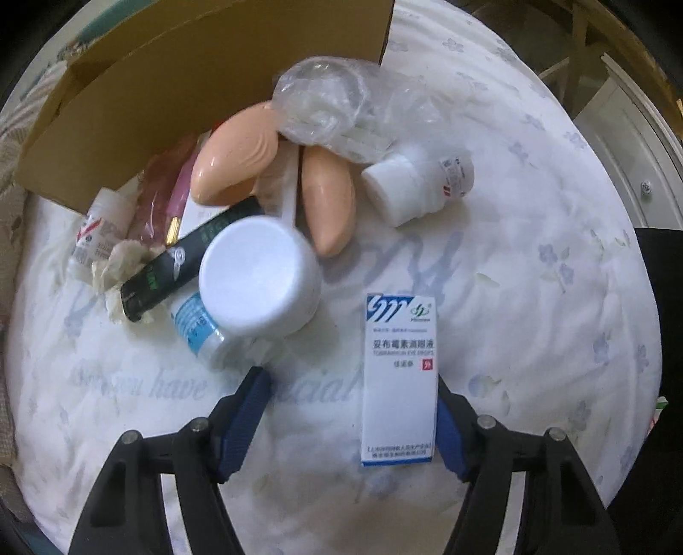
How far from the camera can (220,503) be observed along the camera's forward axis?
0.048 meters

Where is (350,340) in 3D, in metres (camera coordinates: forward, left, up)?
(0.111, -0.003, -0.018)

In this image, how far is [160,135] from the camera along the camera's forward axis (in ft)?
0.397

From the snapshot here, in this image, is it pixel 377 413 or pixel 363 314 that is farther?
pixel 363 314

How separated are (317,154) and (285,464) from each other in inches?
5.53

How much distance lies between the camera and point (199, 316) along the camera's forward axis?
0.300ft

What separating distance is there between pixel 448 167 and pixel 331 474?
0.144 meters

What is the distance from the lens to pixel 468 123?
0.140m

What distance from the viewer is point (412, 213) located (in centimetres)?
10.7

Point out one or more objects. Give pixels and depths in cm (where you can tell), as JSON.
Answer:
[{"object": "white bottle", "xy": [418, 184], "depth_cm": 9.9}, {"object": "cardboard box", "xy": [171, 86]}, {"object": "white-capped bottle", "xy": [261, 282]}, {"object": "black tube", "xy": [188, 261], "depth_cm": 8.8}, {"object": "plastic bag", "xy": [325, 98], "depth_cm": 8.9}]

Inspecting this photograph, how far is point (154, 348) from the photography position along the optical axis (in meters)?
0.109

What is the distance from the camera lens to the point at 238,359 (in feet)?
0.353

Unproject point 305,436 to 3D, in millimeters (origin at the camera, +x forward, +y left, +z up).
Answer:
(101, 16, -59)

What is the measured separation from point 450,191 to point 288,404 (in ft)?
0.387

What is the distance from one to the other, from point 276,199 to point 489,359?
0.398 feet

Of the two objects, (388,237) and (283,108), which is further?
(388,237)

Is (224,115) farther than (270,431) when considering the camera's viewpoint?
Yes

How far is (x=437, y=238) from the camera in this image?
0.122m
